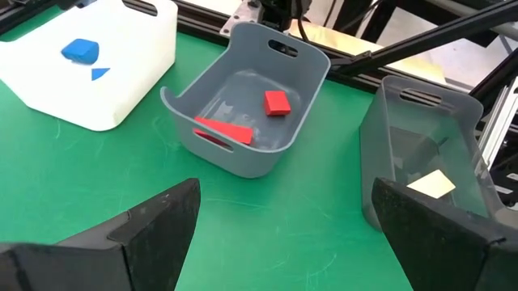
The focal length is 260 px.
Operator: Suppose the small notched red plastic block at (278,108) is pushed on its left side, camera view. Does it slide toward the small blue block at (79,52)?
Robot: no
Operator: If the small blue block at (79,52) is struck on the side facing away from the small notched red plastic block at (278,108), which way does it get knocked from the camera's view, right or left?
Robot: right
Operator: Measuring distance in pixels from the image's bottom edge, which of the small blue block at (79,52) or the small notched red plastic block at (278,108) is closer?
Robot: the small notched red plastic block
